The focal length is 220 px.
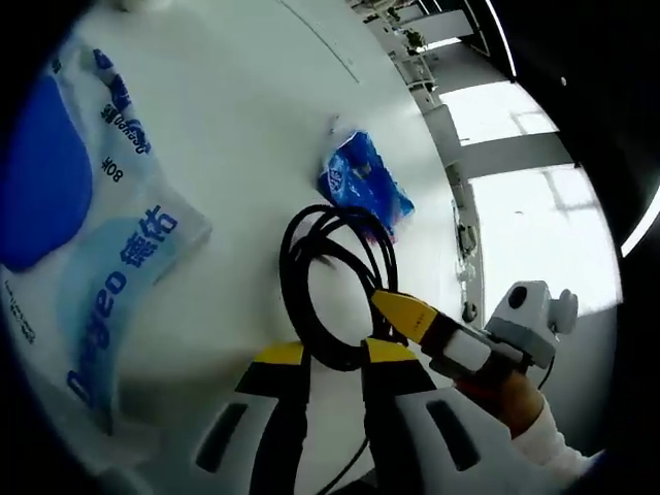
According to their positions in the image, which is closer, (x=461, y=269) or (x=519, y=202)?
(x=461, y=269)

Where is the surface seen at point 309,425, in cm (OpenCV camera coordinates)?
(-2.1, 14.0, 12.5)

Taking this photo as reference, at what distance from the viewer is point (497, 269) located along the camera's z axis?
5.736 ft

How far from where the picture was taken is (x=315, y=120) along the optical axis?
0.177m

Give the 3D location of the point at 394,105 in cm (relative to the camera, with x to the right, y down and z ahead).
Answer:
(13.7, -32.8, 42.6)

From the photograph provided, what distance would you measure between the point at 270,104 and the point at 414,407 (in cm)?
19.3

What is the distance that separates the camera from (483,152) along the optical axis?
2244 millimetres

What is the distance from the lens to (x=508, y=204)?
1874 mm

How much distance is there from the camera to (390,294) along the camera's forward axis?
146mm

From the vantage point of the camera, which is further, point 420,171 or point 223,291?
point 420,171

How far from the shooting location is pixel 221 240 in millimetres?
102

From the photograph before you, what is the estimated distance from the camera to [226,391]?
86mm

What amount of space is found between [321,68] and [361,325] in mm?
291

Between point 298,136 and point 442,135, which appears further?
point 442,135

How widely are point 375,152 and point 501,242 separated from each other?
2.342 meters

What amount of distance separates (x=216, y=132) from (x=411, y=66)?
10.691 ft

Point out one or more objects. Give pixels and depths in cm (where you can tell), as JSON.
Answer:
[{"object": "tissue pack", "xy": [363, 186], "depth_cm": 21.4}, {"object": "coiled black cable", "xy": [327, 273]}, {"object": "white table", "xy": [237, 113], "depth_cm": 11.3}]

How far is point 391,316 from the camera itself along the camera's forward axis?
0.475 ft
